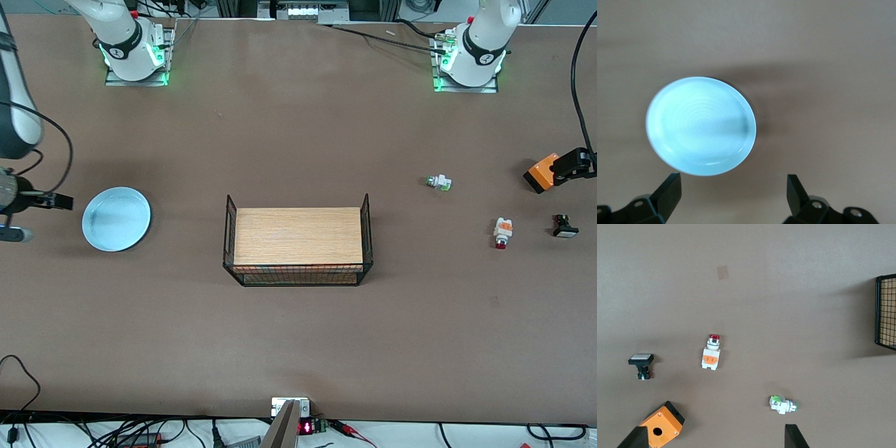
Taking depth into account, the spot at pixel (x=688, y=266) and the orange box @ (x=662, y=425) are 0.372 m apart.
Taking depth into account, the spot at pixel (x=702, y=410) and the spot at pixel (x=599, y=414) are 0.271 m apart.
Taking depth into account, the spot at pixel (x=808, y=266) and the spot at pixel (x=846, y=322) are 0.161 m apart.
Taking depth into account, the spot at pixel (x=712, y=242) and the spot at pixel (x=881, y=400) are 0.560 m apart.
The orange box @ (x=662, y=425) lies at roughly 0.518 m from the camera.
Between the spot at pixel (x=881, y=400) and the spot at pixel (x=712, y=242), the one lying at greater depth is the spot at pixel (x=881, y=400).
From the viewpoint of this photo, the spot at pixel (x=702, y=410) is 0.581 m away.
